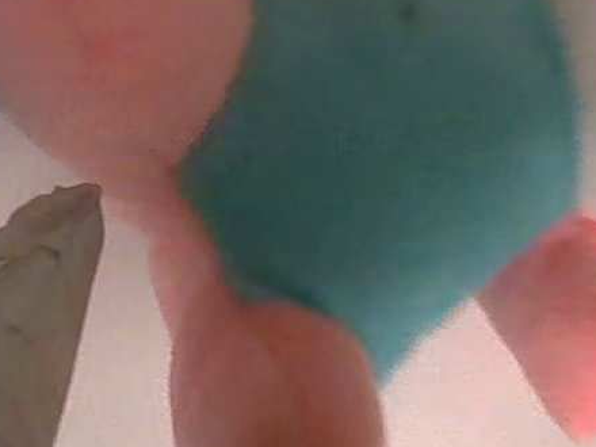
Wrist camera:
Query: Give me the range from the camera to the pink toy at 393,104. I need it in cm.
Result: Approximately 16.8 centimetres.
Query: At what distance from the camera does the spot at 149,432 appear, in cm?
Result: 23.5 centimetres.
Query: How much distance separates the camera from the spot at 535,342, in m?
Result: I'd say 0.194 metres.
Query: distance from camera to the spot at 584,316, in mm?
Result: The depth is 188 millimetres.
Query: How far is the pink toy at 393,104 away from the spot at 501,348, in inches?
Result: Approximately 5.2 inches.
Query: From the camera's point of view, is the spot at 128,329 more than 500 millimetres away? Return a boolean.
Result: False
